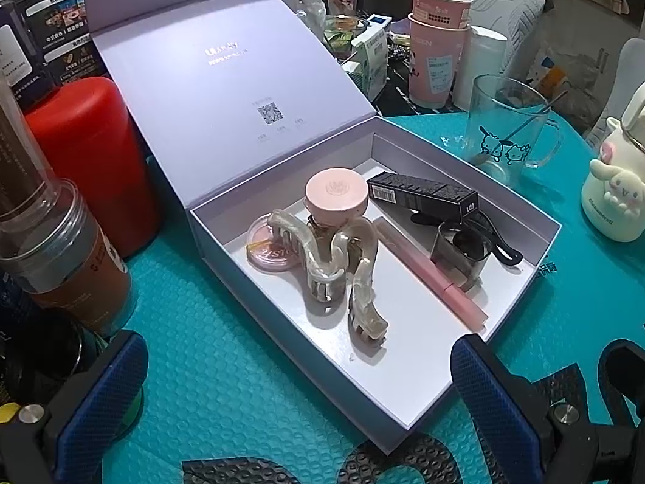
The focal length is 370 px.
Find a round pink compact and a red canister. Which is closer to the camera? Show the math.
Round pink compact: at (335, 194), depth ~ 28.9 cm
Red canister: at (82, 126), depth ~ 24.0 cm
Compare the depths: 24.0 < 28.9
Closer to the camera: red canister
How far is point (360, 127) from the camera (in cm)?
37.1
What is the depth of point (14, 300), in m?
0.224
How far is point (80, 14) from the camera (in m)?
0.287
